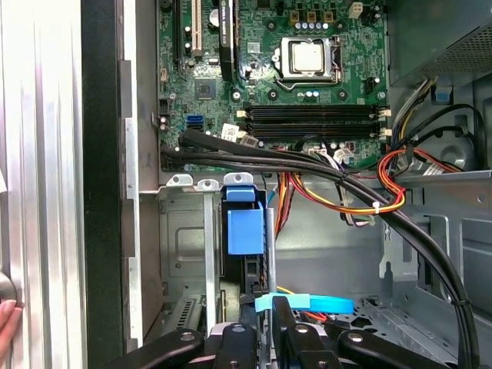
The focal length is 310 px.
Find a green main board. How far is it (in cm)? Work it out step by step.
Position in the image: (363, 42)
Edge pixels: (159, 74), (385, 68)
Apparent size = sqrt((385 - 159)**2 + (74 - 68)**2) = 226 px
True size ~ 24.4 cm
Depth = focal length * true size / apparent size = 310 * 24.4 / 226 = 33.5 cm
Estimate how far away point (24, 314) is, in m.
0.321
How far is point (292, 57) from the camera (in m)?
0.320
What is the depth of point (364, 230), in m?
0.344
